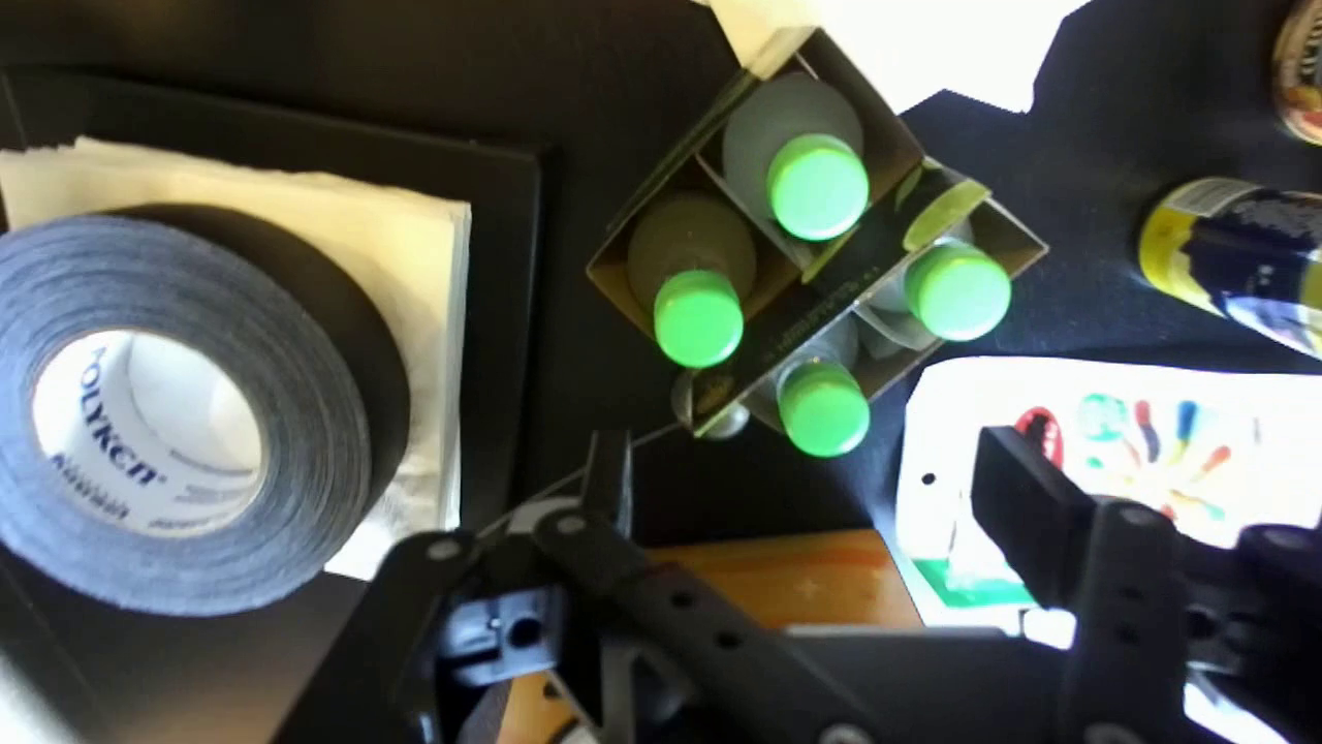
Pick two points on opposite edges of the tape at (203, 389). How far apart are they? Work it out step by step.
Physical size ≈ 15.6 cm
Edge pixels: (204, 207), (204, 615)
Size in the image = 615 - 207 = 408 px
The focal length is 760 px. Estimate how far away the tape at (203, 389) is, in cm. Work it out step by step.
Distance from the camera = focal length · physical size / size in the image = 760 · 15.6 / 408 = 29.1 cm
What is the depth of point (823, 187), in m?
0.195
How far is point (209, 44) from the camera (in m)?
0.343
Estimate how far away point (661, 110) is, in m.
0.352
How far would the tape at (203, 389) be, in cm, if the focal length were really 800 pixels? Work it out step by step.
Distance from the camera = focal length · physical size / size in the image = 800 · 15.6 / 408 = 30.6 cm
